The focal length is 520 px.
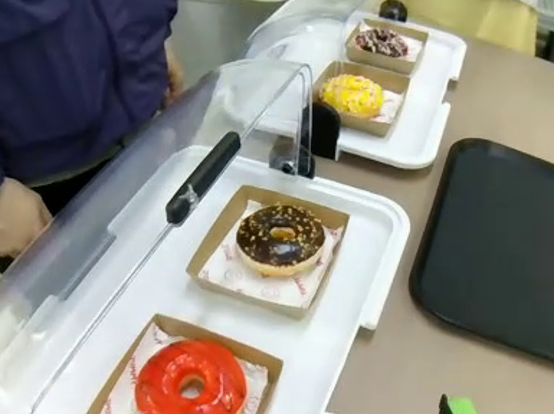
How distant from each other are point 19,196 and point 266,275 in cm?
34.6

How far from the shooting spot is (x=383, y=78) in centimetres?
82.7

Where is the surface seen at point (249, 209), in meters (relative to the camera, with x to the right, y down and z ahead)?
(-0.031, 0.002, 0.597)

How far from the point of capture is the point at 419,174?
0.680m

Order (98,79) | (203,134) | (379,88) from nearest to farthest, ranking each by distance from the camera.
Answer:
(203,134) → (98,79) → (379,88)

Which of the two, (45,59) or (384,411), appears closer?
(384,411)

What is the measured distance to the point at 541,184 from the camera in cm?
68.2

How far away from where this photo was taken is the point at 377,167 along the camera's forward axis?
2.245 ft

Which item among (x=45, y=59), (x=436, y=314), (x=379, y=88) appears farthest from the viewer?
(x=379, y=88)

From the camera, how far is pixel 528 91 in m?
0.880

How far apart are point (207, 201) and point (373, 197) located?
0.195 m

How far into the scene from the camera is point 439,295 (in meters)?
0.534

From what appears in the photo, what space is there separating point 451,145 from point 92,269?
559 millimetres

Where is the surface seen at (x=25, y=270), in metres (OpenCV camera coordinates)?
(-0.170, 0.040, 0.322)

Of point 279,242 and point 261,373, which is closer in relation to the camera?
point 261,373

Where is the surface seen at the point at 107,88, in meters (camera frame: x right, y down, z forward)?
(-0.224, -0.162, 0.661)

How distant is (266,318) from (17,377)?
0.279 m

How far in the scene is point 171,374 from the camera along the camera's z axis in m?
0.412

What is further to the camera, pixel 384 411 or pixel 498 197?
pixel 498 197

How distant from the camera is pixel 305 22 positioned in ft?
2.234

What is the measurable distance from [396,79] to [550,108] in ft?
0.978

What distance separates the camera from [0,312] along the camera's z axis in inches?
11.74

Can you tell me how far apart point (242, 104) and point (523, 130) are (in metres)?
0.553
